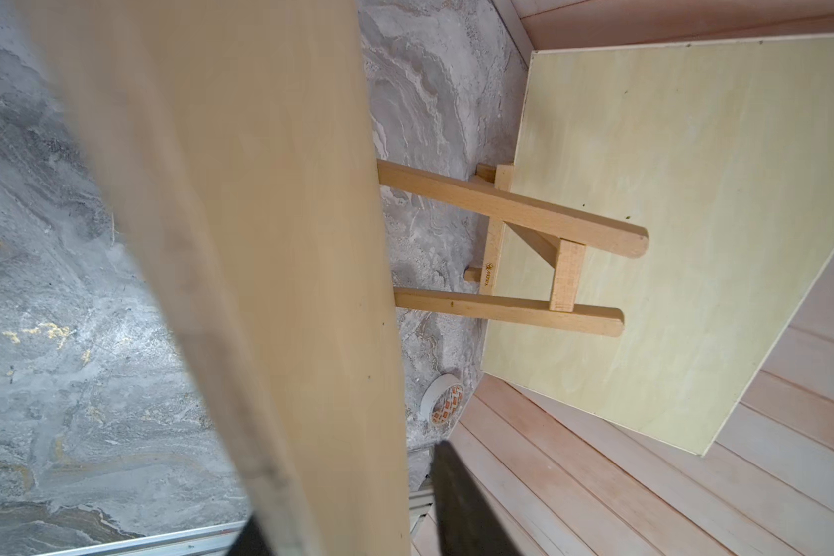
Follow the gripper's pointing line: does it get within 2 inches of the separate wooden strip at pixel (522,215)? no
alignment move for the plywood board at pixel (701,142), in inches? right by 12.4 inches / up by 1.7 inches
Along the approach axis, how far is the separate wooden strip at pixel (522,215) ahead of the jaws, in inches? 5.8 inches
